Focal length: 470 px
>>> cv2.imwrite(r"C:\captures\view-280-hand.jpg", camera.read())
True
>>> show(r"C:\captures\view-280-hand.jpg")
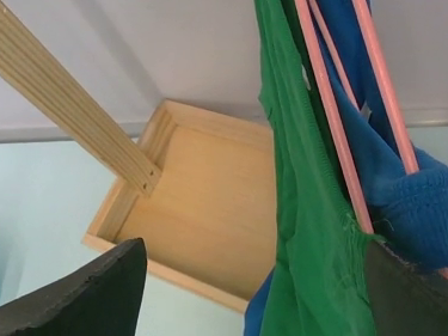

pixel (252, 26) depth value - 54 centimeters.
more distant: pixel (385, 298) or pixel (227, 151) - Pixel (227, 151).
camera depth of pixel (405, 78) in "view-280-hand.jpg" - 59 centimeters.
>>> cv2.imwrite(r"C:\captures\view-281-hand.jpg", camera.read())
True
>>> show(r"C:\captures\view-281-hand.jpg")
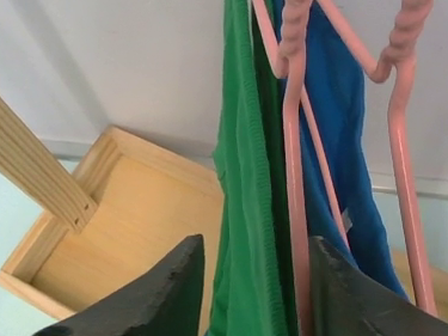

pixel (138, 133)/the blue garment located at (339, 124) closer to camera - The blue garment located at (339, 124).
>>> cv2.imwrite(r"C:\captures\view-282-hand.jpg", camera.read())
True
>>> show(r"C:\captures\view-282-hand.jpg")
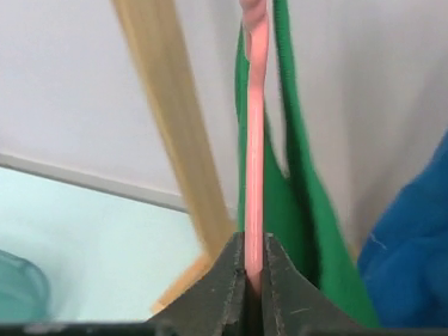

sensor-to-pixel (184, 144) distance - 47 centimeters.
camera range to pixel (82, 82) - 68 centimeters.
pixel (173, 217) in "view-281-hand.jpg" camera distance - 61 centimeters.
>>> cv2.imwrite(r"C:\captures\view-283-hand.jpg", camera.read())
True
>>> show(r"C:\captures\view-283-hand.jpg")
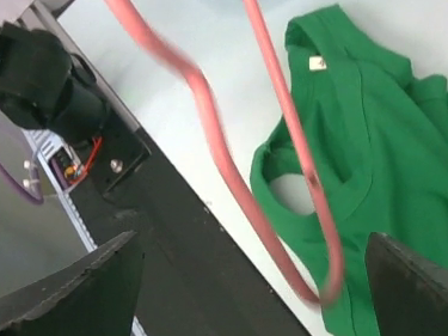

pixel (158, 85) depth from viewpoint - 56 centimeters.
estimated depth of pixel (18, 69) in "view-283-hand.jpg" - 46 centimeters.
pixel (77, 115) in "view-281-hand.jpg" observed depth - 63 centimeters.
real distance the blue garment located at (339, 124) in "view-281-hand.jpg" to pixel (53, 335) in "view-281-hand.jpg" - 21 centimeters.
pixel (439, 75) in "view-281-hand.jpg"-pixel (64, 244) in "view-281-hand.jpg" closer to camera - Pixel (439, 75) in "view-281-hand.jpg".
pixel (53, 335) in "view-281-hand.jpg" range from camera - 7 centimeters.
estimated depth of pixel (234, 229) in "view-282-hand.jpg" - 69 centimeters.
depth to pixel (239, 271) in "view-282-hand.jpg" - 11 centimeters.
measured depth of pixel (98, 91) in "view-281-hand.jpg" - 57 centimeters.
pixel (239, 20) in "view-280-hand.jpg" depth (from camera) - 54 centimeters.
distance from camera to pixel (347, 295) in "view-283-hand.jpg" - 34 centimeters.
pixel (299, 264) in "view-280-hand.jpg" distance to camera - 46 centimeters.
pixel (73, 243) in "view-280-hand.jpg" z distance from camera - 70 centimeters.
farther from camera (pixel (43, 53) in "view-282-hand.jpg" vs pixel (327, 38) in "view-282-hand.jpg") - Pixel (43, 53) in "view-282-hand.jpg".
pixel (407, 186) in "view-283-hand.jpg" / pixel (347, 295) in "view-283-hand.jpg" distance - 9 centimeters.
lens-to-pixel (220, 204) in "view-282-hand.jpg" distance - 57 centimeters.
